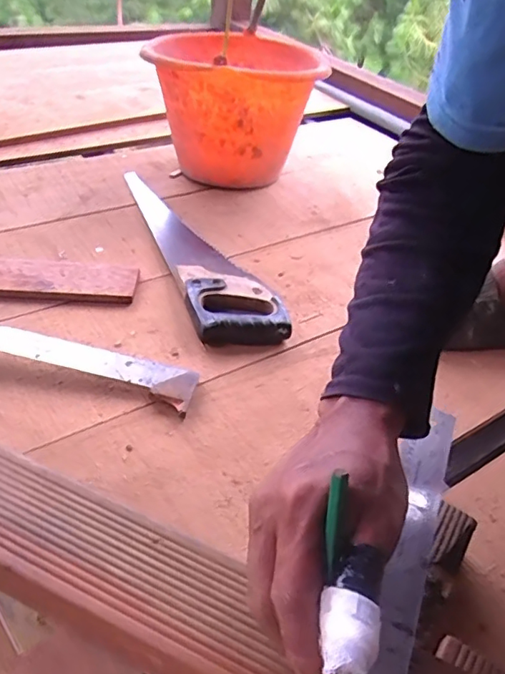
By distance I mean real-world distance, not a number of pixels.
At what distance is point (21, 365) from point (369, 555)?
0.433 meters

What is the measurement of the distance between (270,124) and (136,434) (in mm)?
558

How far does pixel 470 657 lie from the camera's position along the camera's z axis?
342 millimetres

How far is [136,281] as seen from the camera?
0.681 m

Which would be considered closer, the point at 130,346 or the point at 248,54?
the point at 130,346

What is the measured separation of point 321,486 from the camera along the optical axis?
267mm

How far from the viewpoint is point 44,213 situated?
80.5cm

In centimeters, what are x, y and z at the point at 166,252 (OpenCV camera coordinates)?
(-12.4, -12.2, 75.7)

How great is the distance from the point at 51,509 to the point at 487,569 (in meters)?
0.351

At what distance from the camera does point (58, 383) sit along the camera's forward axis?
1.811 ft

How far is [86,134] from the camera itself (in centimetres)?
103.5

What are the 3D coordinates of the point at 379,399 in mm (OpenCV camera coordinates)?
(77, 38, 321)

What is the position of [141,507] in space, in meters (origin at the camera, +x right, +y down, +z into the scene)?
(-0.096, 0.148, 0.456)

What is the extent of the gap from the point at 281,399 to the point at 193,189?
19.67 inches

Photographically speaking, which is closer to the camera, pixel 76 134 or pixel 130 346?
pixel 130 346

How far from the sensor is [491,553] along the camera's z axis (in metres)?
0.451

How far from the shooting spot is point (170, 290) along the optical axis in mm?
688

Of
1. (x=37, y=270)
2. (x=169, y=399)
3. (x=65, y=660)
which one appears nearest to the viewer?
(x=65, y=660)

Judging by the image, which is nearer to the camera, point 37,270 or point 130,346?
point 130,346

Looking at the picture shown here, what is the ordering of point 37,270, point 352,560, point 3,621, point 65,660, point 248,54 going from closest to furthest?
point 352,560 < point 65,660 < point 3,621 < point 37,270 < point 248,54

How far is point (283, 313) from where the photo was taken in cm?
62.8

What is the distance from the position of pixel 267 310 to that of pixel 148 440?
22.1 centimetres

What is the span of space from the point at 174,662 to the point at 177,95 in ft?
2.610
